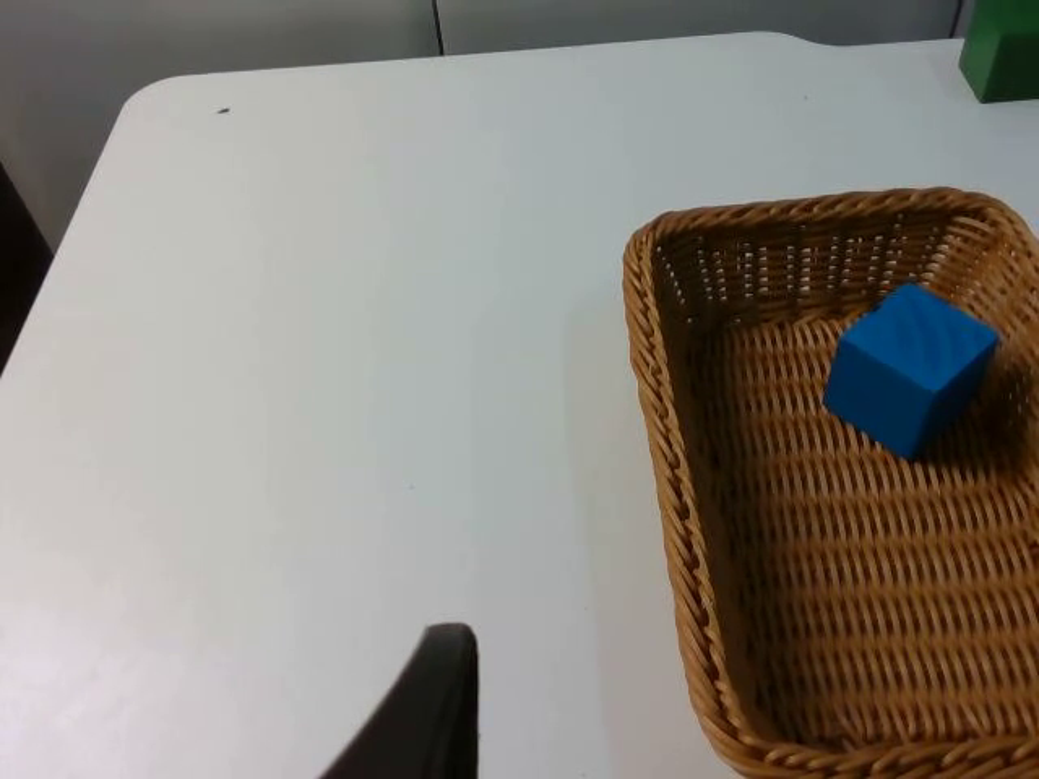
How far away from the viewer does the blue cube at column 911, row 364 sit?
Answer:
44.3 cm or so.
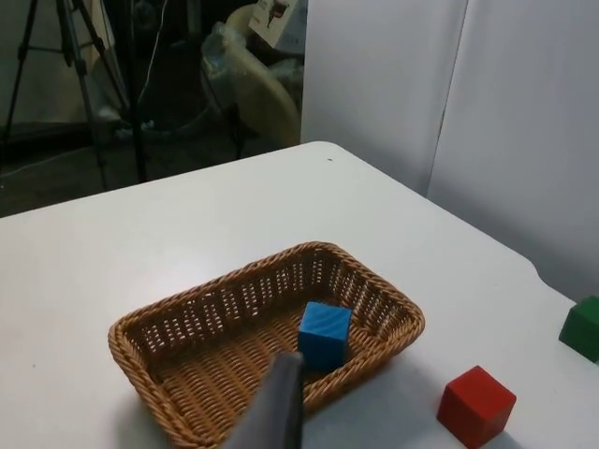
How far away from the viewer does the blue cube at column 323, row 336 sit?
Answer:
58.1 cm or so.
